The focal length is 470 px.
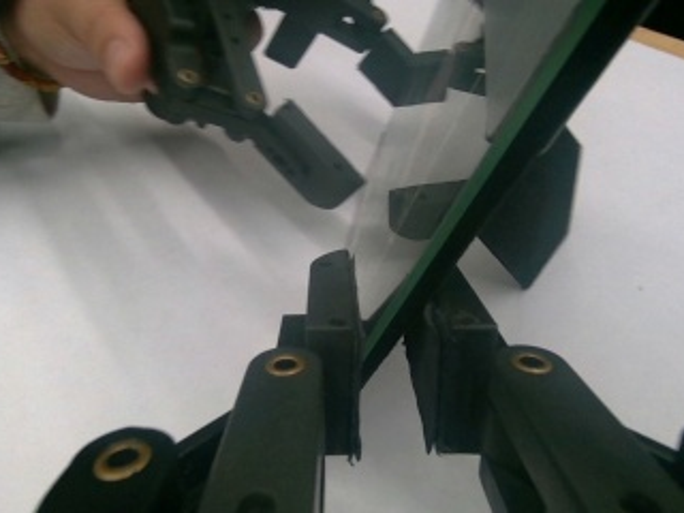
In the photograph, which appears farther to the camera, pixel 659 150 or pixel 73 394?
pixel 659 150

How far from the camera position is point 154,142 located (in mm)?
272

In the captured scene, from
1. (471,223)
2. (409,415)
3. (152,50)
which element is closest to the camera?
(471,223)

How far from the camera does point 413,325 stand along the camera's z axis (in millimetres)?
86

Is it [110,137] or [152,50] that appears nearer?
[152,50]

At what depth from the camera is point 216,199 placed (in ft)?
0.782

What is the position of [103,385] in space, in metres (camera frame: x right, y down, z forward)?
(-0.086, 0.047, 0.167)

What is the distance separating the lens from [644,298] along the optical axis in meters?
0.200

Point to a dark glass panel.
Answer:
(516, 137)

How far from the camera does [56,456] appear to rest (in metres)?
0.150

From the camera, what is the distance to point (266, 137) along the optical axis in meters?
0.188

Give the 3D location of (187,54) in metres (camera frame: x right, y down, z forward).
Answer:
(-0.060, -0.078, 0.179)

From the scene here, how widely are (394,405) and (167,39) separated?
160mm

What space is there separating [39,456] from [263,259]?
109 millimetres

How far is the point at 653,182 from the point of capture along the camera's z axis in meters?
0.255

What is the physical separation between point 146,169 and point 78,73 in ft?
0.191

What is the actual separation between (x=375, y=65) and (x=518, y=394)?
0.197 metres

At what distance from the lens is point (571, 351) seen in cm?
18.1
